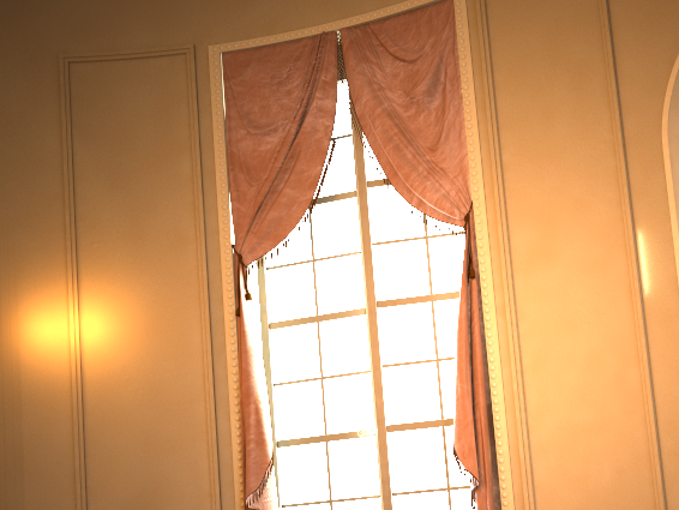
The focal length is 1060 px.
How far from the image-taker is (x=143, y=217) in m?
5.70

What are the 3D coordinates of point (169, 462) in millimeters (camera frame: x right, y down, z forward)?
(-838, 1033, 5377)

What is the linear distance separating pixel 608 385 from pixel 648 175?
2.96 feet

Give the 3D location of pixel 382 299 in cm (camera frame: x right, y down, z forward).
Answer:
(21, 22, 533)

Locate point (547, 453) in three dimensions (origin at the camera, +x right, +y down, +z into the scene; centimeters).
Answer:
(91, 87, 458)

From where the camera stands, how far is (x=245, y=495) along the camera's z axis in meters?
5.18

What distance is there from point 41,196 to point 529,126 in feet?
8.33

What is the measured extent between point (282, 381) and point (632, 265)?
6.74 feet

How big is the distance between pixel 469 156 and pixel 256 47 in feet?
4.57

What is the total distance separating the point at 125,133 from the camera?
582 cm

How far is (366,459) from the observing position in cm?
531

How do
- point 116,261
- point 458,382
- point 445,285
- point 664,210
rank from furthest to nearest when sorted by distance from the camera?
point 116,261, point 445,285, point 458,382, point 664,210

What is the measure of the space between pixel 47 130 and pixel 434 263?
2134mm

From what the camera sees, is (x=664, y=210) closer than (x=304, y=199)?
Yes

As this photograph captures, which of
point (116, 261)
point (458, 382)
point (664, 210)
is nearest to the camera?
point (664, 210)

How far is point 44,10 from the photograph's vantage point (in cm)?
600

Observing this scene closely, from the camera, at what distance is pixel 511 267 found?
4846 mm

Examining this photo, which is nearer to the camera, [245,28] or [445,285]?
[445,285]

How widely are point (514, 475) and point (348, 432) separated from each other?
1.02m

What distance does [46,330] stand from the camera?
5.58 metres

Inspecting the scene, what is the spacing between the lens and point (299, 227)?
18.0 feet

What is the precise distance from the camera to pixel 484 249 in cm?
496
